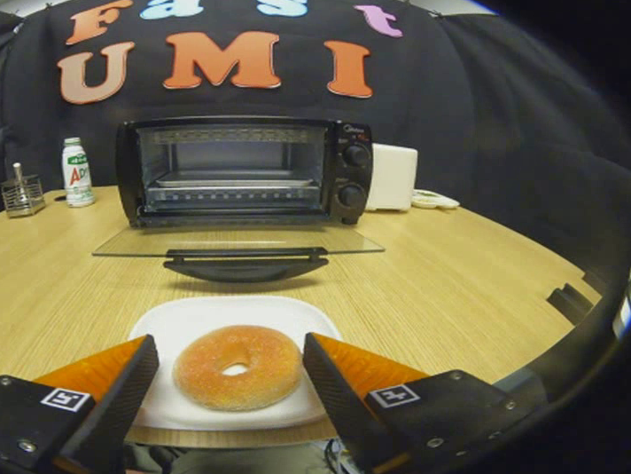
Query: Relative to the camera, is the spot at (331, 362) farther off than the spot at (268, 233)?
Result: nope
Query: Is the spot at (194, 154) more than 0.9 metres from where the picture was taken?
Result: nope
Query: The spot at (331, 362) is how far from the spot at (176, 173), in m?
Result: 0.452
